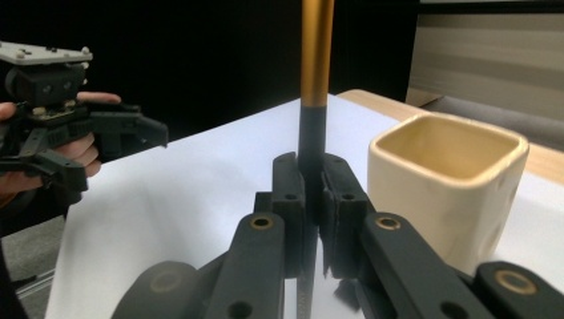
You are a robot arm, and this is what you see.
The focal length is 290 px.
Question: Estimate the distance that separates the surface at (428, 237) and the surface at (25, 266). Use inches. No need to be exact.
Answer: about 60in

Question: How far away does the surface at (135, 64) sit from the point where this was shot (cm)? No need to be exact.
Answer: about 72cm

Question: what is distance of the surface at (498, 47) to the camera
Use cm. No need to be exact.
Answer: about 121cm

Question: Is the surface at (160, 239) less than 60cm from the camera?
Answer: yes

